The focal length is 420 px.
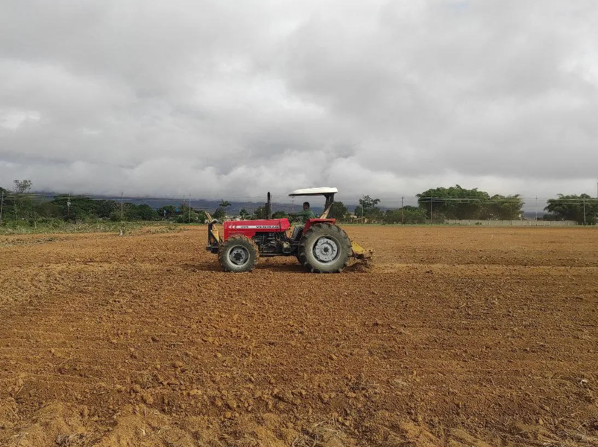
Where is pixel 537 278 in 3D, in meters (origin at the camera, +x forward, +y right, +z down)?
(8.78, 4.88, 1.11)

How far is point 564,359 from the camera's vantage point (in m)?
4.37

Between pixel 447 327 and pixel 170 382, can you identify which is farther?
pixel 447 327

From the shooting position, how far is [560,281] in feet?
27.3

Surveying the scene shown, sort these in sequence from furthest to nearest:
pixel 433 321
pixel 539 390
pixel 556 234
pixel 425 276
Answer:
pixel 556 234
pixel 425 276
pixel 433 321
pixel 539 390

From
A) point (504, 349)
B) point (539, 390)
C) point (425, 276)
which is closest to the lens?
point (539, 390)

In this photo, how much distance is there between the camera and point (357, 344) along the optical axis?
4785mm

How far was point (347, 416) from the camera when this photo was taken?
333 centimetres

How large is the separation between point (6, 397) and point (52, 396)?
1.28 ft

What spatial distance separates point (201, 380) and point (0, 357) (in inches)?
92.5

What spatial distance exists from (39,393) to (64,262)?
339 inches

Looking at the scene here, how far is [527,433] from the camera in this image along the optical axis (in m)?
3.13

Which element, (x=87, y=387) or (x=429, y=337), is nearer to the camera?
(x=87, y=387)

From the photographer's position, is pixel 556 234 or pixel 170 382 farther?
pixel 556 234

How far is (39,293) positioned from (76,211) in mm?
33124

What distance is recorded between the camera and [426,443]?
2.99 m

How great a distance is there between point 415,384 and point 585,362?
6.10 ft

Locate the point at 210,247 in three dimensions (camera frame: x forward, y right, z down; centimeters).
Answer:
(981, -208, 56)

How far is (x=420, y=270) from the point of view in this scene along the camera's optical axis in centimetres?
989

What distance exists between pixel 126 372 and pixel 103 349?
74cm

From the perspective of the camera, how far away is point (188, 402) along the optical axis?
11.5 feet

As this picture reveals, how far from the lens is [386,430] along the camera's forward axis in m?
3.14

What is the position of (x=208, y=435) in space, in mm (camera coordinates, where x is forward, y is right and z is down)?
(3110, -663, 1548)
